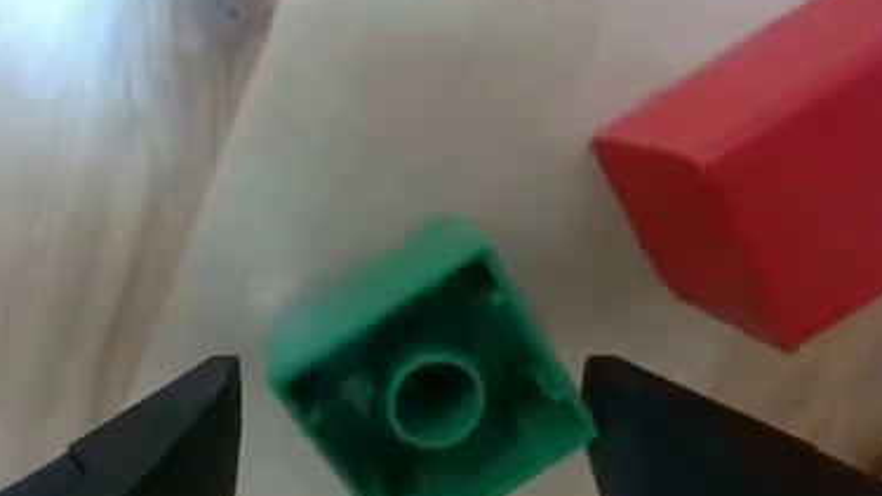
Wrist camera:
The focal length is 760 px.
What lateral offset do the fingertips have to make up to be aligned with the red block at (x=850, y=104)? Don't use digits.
five centimetres right
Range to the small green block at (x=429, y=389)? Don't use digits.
ten centimetres
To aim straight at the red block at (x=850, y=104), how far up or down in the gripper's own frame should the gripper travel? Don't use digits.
four centimetres up
